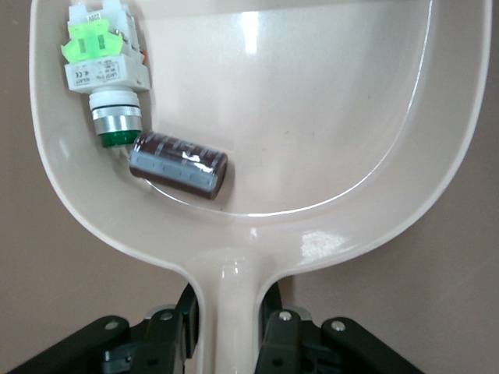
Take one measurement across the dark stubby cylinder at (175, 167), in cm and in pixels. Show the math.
True span ~ 2.9 cm
Edge pixels: (170, 186), (184, 141)
Span in pixels = sqrt((184 - 170)**2 + (186 - 141)**2) = 47 px
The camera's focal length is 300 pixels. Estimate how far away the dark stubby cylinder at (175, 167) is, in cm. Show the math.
Distance = focal length * true span / span in pixels = 300 * 2.9 / 47 = 18.5 cm
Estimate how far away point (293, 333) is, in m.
0.104
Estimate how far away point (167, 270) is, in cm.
22.2
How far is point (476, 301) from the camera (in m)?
0.188
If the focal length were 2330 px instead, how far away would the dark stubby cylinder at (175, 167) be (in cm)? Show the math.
Distance = focal length * true span / span in pixels = 2330 * 2.9 / 47 = 143.8 cm
